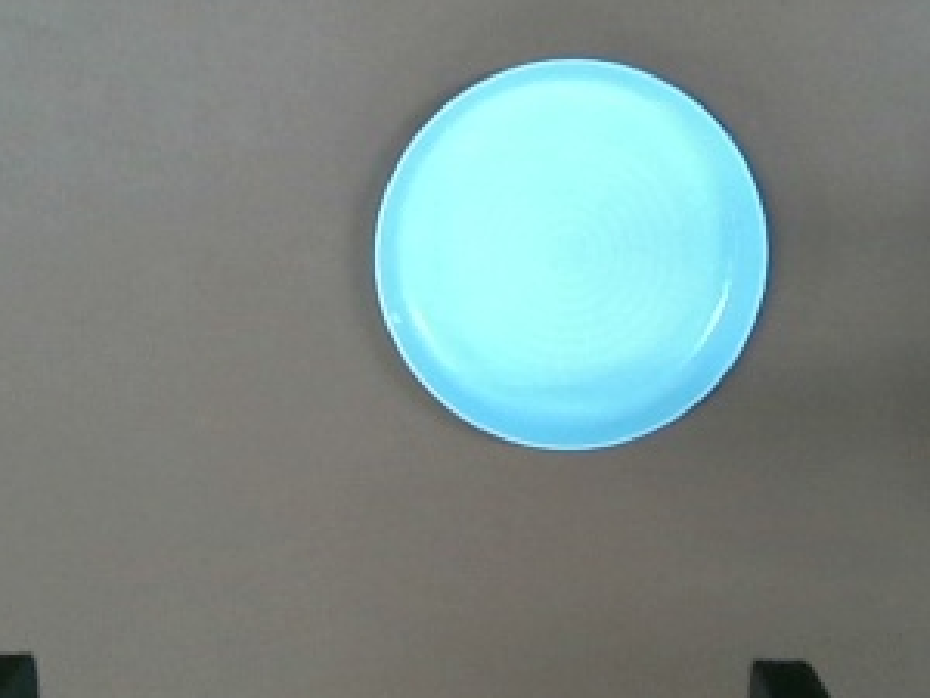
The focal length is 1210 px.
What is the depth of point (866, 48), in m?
0.57
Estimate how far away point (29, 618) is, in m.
0.61
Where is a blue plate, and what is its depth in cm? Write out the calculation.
Location: (568, 252)
Opposite edges: (373, 255), (767, 255)
Span in pixels = 767 − 373 = 394 px
True span ≈ 18.7 cm
Distance from the camera = focal length × true span ÷ span in pixels = 1210 × 18.7 ÷ 394 = 57.4 cm
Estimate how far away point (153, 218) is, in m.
0.58
